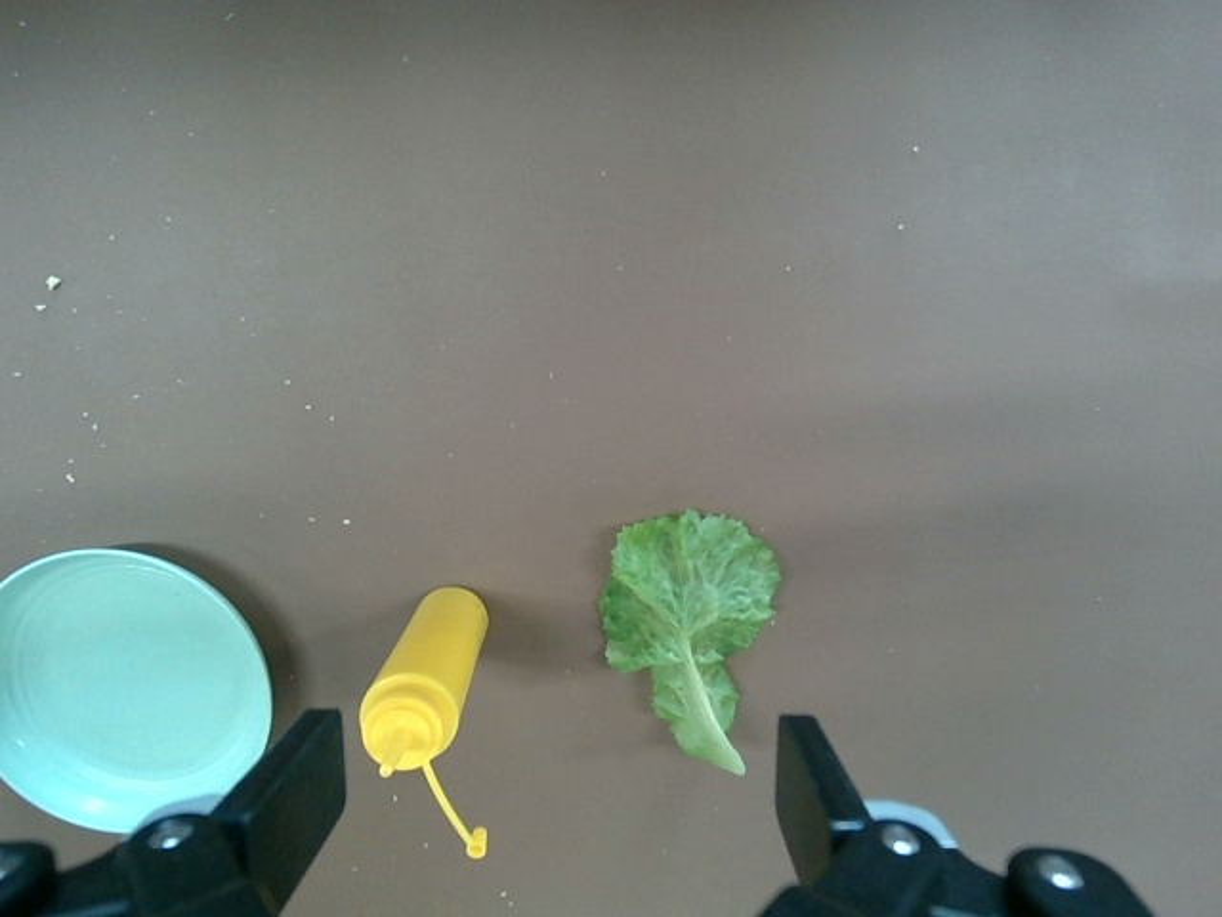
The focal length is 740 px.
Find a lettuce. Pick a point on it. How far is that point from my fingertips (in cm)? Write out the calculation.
Where the fingertips would meet: pixel (567, 731), depth ≈ 16.4 cm
Lettuce: pixel (684, 602), depth ≈ 47.5 cm
Ahead = object depth - fingertip depth = 47.5 - 16.4 = 31.1 cm
Right of the fingertips ≈ 5.5 cm
Down from the fingertips ≈ 3.1 cm
Straight-line distance = √(ahead² + right² + down²) = √(31.1² + 5.5² + 3.1²) = 31.7 cm
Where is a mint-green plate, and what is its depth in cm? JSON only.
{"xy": [134, 673], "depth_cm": 49.2}
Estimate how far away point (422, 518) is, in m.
0.48
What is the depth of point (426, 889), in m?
0.53
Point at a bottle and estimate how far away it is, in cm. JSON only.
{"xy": [413, 702], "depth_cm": 34.5}
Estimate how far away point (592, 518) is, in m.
0.48
